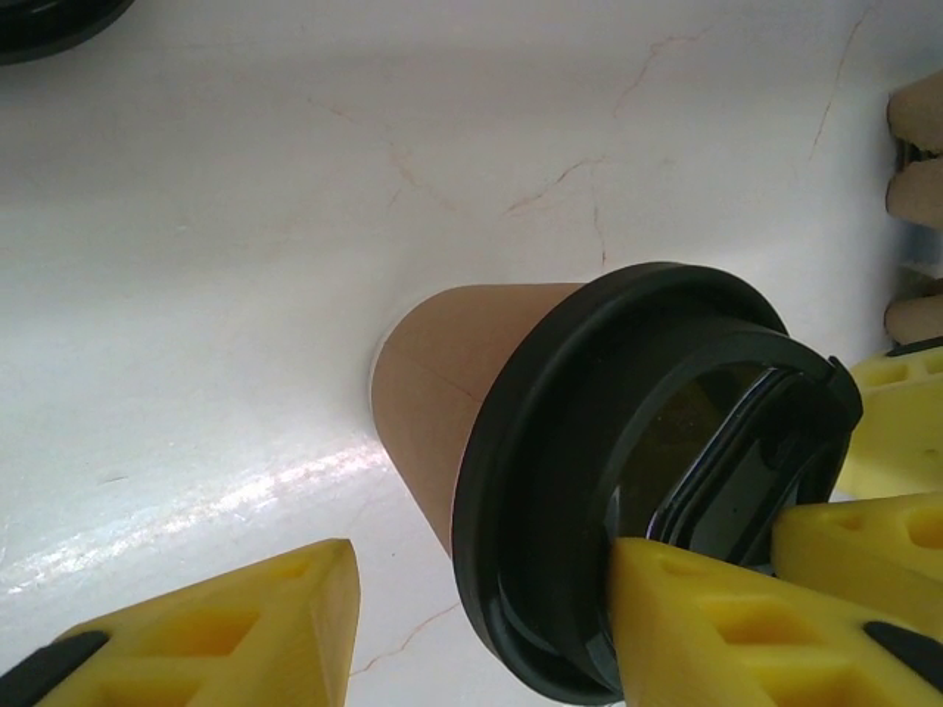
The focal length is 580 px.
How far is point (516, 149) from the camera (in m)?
0.188
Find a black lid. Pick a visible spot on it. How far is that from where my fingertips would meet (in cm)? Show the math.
Where the fingertips would meet: pixel (482, 568), depth ≈ 9.4 cm
Black lid: pixel (659, 411), depth ≈ 8.8 cm
Ahead = object depth - fingertip depth = 8.8 - 9.4 = -0.6 cm
Right of the fingertips ≈ 2.7 cm
Down from the fingertips ≈ -2.6 cm
Total distance = sqrt(ahead^2 + right^2 + down^2) = sqrt((-0.6)^2 + 2.7^2 + (-2.6)^2) = 3.8 cm
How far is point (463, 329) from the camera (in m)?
0.143
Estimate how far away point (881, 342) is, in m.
0.315
